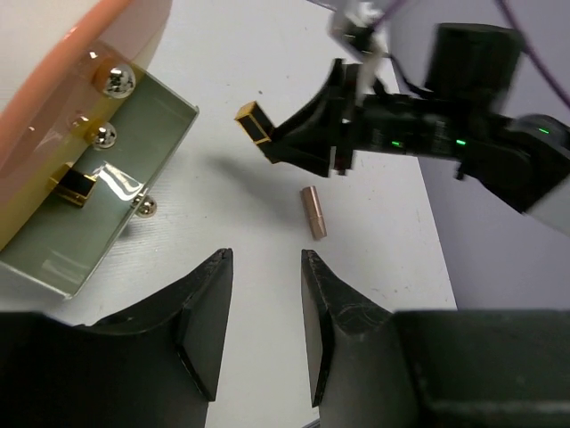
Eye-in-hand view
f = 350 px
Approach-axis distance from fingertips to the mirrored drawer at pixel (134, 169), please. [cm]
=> Estimated 15.5 cm.
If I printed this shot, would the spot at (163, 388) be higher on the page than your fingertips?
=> No.
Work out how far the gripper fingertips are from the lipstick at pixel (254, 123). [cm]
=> Around 25.3 cm to the lipstick at pixel (254, 123).
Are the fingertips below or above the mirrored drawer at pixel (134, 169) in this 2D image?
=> The fingertips appear below the mirrored drawer at pixel (134, 169) in the 2D image.
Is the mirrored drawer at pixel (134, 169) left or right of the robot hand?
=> Left, that's it.
